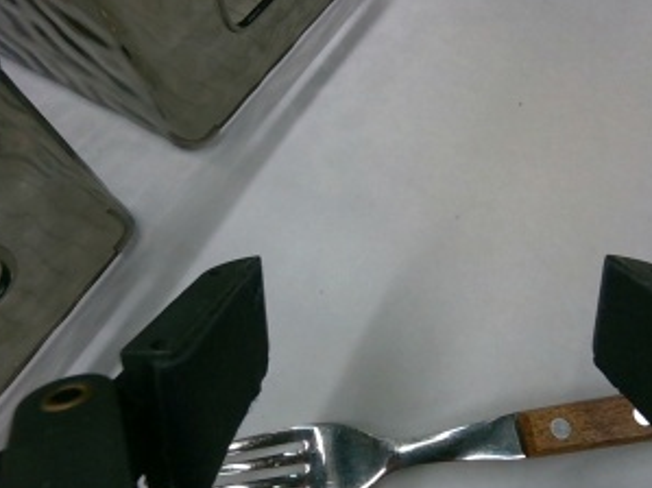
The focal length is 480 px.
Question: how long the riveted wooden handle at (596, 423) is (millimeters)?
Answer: 36 mm.

